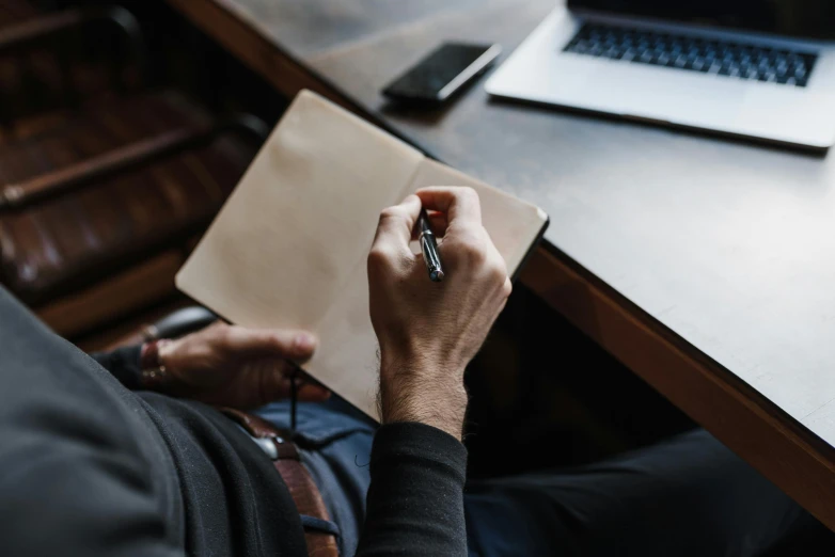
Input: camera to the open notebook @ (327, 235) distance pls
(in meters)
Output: 1.066
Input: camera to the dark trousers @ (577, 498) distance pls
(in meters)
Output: 1.067
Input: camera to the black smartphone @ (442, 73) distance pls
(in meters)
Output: 1.217
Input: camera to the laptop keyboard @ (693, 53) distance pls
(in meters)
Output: 1.183
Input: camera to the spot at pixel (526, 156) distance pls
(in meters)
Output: 1.126
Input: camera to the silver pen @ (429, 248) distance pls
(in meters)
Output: 0.942
